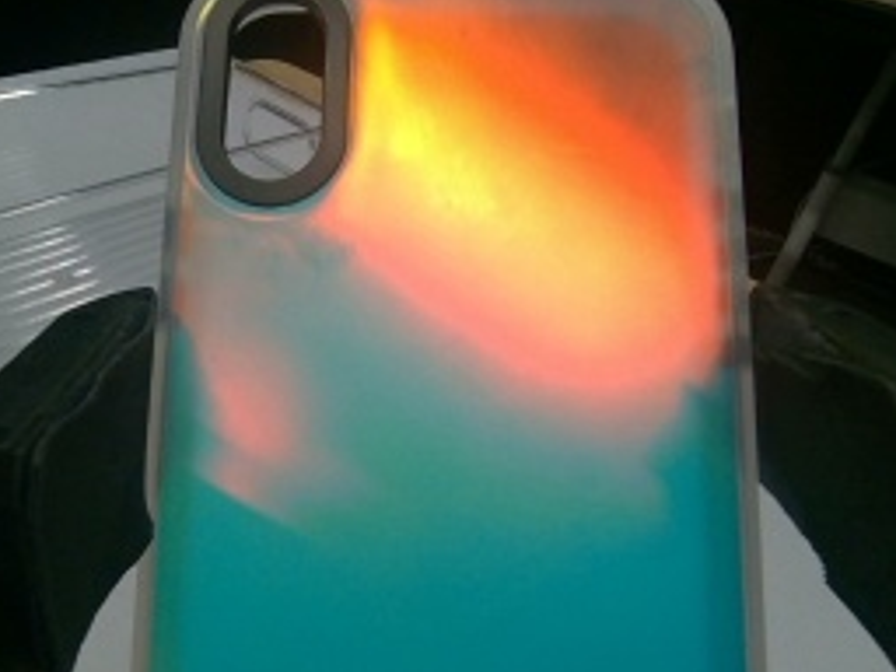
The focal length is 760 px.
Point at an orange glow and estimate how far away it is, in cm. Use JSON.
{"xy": [544, 225], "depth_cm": 8.8}
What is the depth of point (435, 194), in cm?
8.8
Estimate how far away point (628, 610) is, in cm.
8.2
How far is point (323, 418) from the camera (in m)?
0.08
